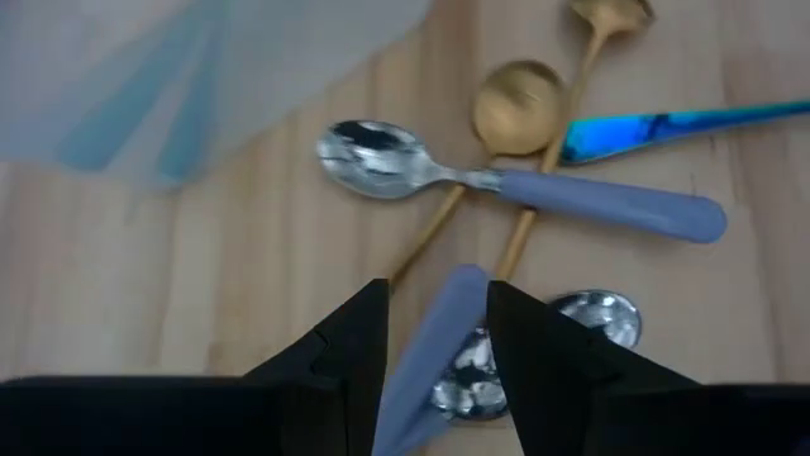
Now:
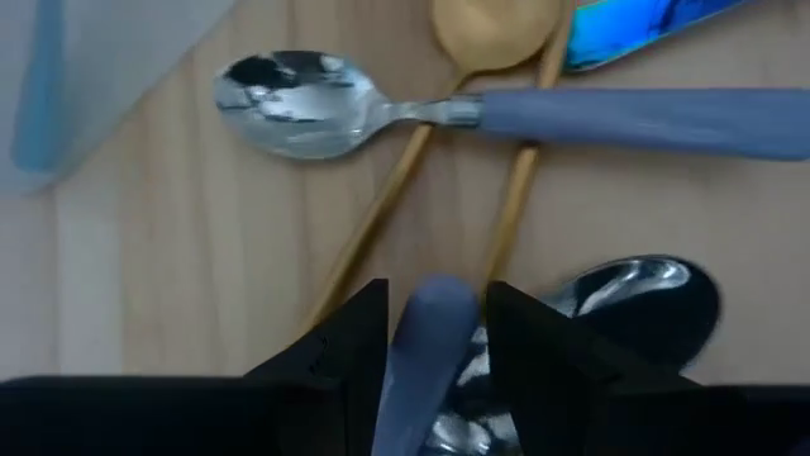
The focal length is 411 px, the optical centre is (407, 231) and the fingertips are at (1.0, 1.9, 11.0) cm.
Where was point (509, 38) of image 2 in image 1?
[523, 135]
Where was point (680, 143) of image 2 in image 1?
[630, 222]
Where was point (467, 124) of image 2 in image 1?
[490, 190]
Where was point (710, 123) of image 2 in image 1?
[650, 212]
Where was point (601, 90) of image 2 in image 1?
[582, 179]
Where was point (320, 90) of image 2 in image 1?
[396, 154]
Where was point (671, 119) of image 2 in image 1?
[626, 205]
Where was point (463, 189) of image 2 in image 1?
[482, 233]
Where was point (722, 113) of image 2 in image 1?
[658, 207]
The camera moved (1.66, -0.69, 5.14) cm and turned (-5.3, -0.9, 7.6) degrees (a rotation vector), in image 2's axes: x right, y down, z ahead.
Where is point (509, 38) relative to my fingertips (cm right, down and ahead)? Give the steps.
Same point in image 1: (523, 135)
Lens distortion: small
With the camera's turn undone = (523, 135) rotated by (5.3, 0.9, -7.6) degrees = (517, 78)
Disparity in y = 78 - 38 = 40 px
Pixels from centre = 78 - 231 = -153 px
Depth = (focal length × move down - pixels from centre × move ahead) / disparity = (411 × (-0.69) - (-153) × 5.14) / 40 = (-283.59 - (-786.42)) / 40 = 502.83 / 40 = 12.6 cm
Right of the camera = (x - centre x) × depth / focal length = (509 - 407) × 12.6 / 411 = 3.1 cm
Down from the camera = (y - centre y) × depth / focal length = (38 - 231) × 12.6 / 411 = -5.9 cm
Offset = (right, down, depth) - fingertips = (3.1, -5.9, 12.6) - (1.0, 1.9, 11.0) = (2.1, -7.8, 1.6) cm
Would closing now pinch that exact spot? no
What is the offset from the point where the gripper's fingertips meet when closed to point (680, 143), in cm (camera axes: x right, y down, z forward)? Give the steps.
Same point in image 1: (630, 222)
Lens distortion: small
With the camera's turn undone = (630, 222) rotated by (5.3, 0.9, -7.6) degrees = (635, 153)
Disparity in x = 635 - 680 = -45 px
Pixels from centre = 635 - 407 = 228 px
Depth = (focal length × move right - pixels from centre × move ahead) / disparity = (411 × 1.66 - 228 × 5.14) / (-45) = (682.26 - 1171.92) / (-45) = -489.66 / (-45) = 10.9 cm
Right of the camera = (x - centre x) × depth / focal length = (680 - 407) × 10.9 / 411 = 7.2 cm
Down from the camera = (y - centre y) × depth / focal length = (143 - 231) × 10.9 / 411 = -2.3 cm
Offset = (right, down, depth) - fingertips = (7.2, -2.3, 10.9) - (1.0, 1.9, 11.0) = (6.2, -4.2, -0.1) cm
Would closing now pinch that exact spot? no
